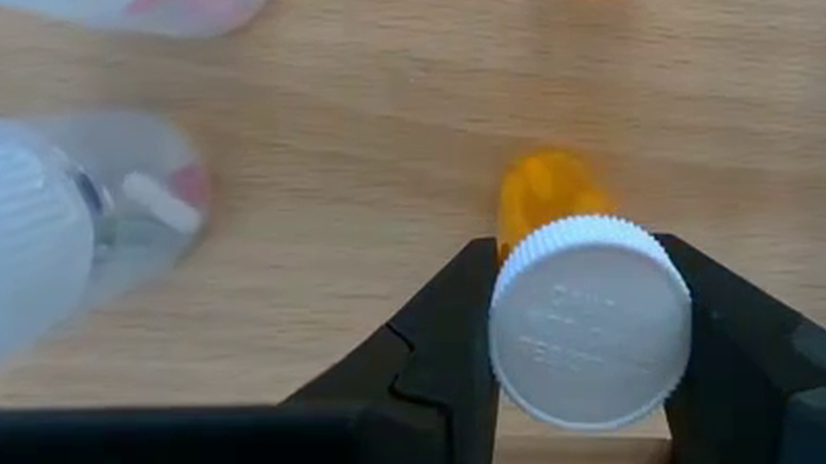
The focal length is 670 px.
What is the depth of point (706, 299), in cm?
8.1
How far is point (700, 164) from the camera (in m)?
0.143
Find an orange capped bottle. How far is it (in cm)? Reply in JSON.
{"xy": [588, 320], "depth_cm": 8.2}
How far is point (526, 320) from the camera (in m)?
0.081
